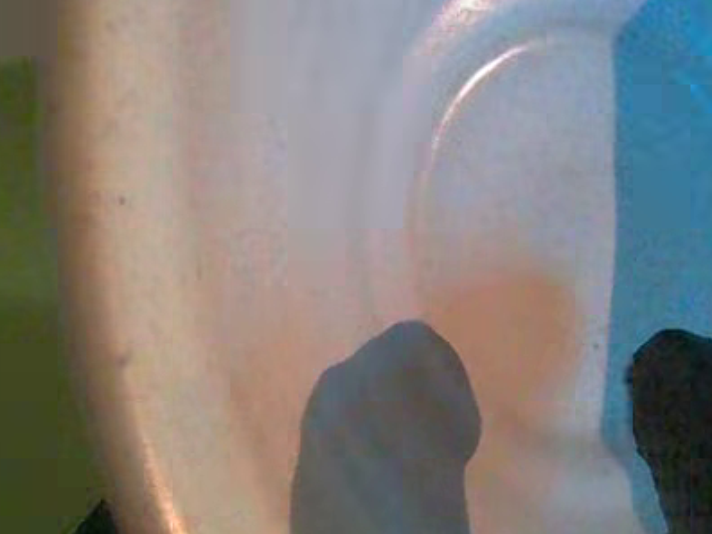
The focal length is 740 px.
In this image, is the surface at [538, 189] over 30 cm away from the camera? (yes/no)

no

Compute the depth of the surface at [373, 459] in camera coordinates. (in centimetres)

8.7

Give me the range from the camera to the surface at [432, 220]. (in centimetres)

11.0

